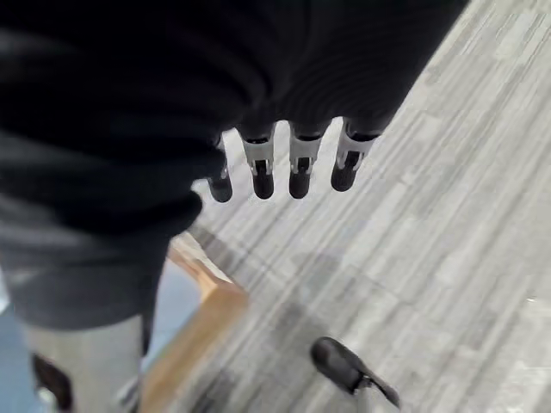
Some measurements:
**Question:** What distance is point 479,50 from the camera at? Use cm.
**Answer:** 63.9 cm

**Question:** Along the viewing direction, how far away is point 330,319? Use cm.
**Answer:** 55.6 cm

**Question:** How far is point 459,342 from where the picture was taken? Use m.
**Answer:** 0.480 m

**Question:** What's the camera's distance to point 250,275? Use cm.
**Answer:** 63.6 cm

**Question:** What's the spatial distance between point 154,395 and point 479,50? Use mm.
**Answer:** 1048 mm

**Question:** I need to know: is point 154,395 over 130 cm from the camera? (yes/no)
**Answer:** no

